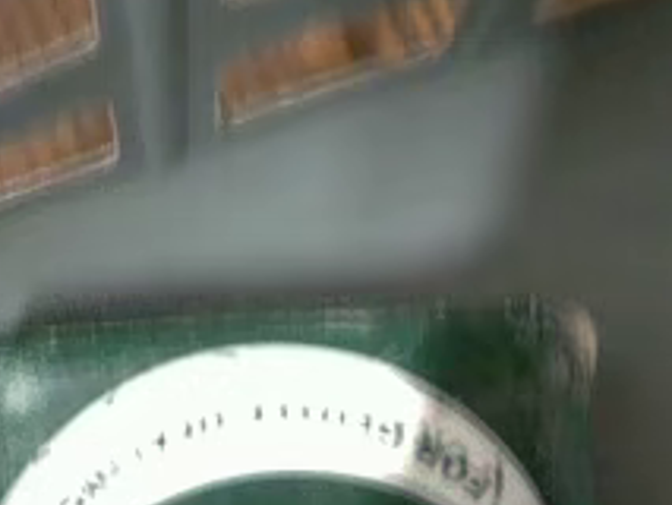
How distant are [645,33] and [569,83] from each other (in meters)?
0.012

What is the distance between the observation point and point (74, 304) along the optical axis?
0.355 feet

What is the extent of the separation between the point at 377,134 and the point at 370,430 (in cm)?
3.8

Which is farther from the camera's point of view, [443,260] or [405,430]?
[443,260]

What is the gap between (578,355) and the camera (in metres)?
0.100

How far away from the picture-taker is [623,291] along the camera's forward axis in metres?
0.126

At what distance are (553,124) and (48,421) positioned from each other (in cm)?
6.9

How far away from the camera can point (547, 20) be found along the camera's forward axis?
0.378 ft

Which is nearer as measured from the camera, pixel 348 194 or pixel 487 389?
pixel 487 389

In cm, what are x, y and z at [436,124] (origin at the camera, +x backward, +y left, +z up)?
(-12.0, -1.1, 1.5)

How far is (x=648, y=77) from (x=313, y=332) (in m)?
0.060

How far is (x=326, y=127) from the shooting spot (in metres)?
0.115

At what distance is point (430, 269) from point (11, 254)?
48 millimetres

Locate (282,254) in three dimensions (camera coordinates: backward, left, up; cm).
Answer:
(-11.6, 0.6, 0.0)

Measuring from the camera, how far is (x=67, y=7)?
7.3cm

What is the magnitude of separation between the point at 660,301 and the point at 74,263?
0.229 feet

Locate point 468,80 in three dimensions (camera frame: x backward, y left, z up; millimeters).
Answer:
(-120, -15, 20)

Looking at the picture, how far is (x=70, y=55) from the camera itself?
0.079 metres

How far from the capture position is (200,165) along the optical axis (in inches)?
4.36

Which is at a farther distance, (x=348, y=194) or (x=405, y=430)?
(x=348, y=194)

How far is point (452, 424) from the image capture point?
0.310 ft
